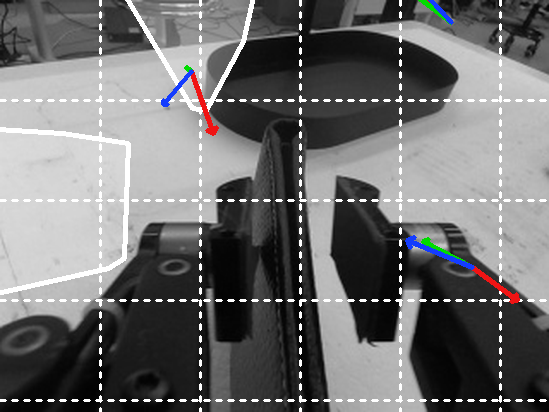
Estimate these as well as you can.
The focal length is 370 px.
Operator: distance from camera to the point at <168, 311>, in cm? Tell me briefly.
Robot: Somewhere near 6.1 cm.
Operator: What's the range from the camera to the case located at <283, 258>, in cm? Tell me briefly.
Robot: 9.3 cm.
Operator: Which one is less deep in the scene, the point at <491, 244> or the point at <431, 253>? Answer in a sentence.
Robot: That's the point at <431, 253>.
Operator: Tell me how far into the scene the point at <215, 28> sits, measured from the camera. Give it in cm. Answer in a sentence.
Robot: Its depth is about 228.6 cm.
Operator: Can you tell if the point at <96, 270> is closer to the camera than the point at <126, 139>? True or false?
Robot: True.
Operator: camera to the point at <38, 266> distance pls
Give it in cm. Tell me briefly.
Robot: About 18.5 cm from the camera.
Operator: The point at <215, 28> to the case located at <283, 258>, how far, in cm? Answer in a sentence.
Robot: I get 249.1 cm.
